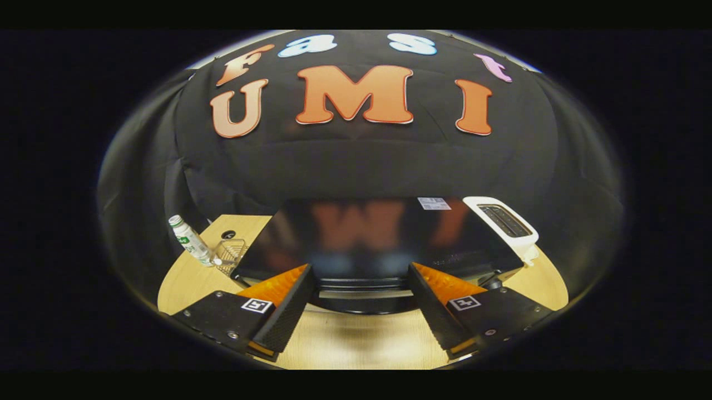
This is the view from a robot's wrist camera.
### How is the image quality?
The image has strong fisheye distortion and dark edges, but the middle is fairly clear.

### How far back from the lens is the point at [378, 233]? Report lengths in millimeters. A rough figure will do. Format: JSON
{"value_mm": 243}

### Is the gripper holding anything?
No, its jaws are open and nothing is between them.

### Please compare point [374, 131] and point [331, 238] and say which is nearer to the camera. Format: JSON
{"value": "point [331, 238]"}

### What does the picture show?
A fisheye view shows a gripper's two jaws in front of a glossy black appliance on a light wooden table, with a bottle to the left and colourful letters on a black cloth behind.

